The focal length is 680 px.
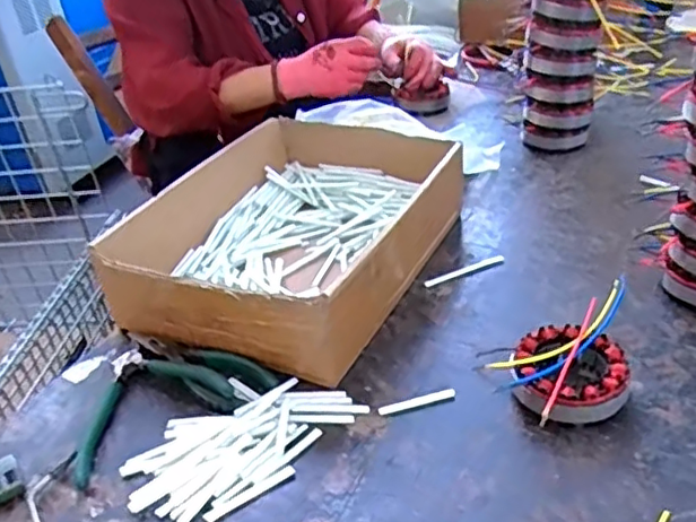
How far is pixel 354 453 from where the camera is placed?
1.629ft

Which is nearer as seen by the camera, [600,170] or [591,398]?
[591,398]

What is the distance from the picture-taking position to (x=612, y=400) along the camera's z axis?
0.482 metres

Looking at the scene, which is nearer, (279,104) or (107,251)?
(107,251)

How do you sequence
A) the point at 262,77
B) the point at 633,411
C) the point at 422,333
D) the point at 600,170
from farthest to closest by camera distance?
the point at 262,77
the point at 600,170
the point at 422,333
the point at 633,411

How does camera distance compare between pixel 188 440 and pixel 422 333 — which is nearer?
pixel 188 440

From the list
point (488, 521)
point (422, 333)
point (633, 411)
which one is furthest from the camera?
point (422, 333)

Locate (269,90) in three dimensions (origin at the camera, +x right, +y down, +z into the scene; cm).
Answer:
(-11.6, -25.3, 102.5)

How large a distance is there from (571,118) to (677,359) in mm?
407

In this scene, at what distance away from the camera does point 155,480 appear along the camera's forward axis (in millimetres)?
487

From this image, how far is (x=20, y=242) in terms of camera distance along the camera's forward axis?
137.2 centimetres

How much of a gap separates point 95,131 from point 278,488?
3.076ft

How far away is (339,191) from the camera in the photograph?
30.69 inches

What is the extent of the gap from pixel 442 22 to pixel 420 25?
0.049 metres

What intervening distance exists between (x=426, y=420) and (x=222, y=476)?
153 mm

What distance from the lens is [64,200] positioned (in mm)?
1312

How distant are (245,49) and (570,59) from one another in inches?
20.83

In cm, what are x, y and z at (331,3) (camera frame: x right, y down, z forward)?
(-2.9, -45.5, 121.5)

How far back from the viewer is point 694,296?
600mm

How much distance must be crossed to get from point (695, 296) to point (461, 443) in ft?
0.890

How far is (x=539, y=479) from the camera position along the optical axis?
0.459 meters

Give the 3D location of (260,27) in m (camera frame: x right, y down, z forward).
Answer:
(-0.141, -0.377, 1.112)

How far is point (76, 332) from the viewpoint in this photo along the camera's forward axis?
108.1 centimetres
